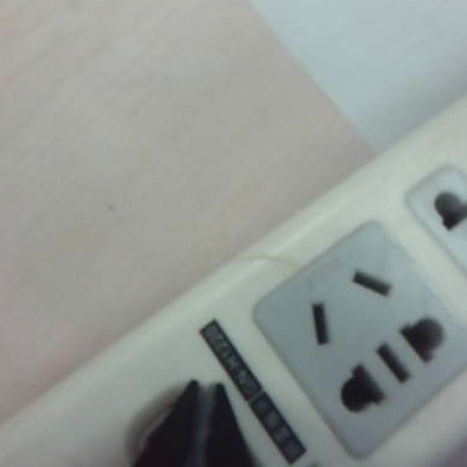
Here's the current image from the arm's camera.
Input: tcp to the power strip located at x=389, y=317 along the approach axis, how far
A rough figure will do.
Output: Approximately 20 mm
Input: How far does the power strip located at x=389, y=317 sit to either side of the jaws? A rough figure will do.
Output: Right: 35 mm
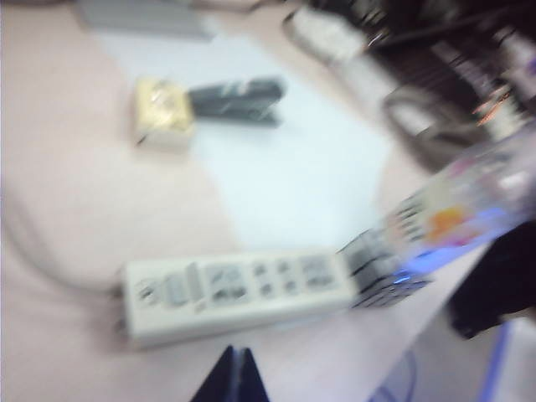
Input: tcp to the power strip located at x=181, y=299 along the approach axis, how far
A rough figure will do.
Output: Approximately 137 mm
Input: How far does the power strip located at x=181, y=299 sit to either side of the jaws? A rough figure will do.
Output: Left: 58 mm
